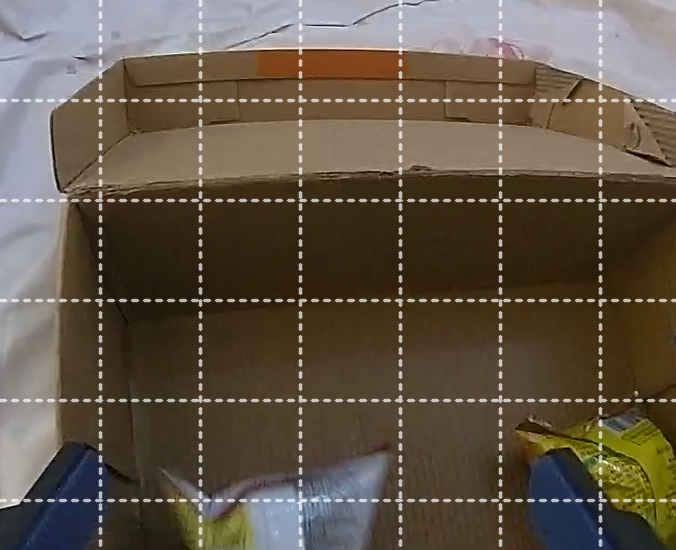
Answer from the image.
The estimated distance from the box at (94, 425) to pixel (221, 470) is eight centimetres.
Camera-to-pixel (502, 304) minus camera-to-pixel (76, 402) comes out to fourteen centimetres.
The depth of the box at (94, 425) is seventeen centimetres.
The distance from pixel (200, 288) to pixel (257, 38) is thirty-six centimetres.
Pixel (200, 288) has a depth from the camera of twenty-four centimetres.
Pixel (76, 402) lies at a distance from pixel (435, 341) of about eighteen centimetres.
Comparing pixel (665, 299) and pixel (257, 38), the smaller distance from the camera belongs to pixel (665, 299).
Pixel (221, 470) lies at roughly twenty-three centimetres from the camera.
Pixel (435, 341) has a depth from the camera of twenty-eight centimetres.
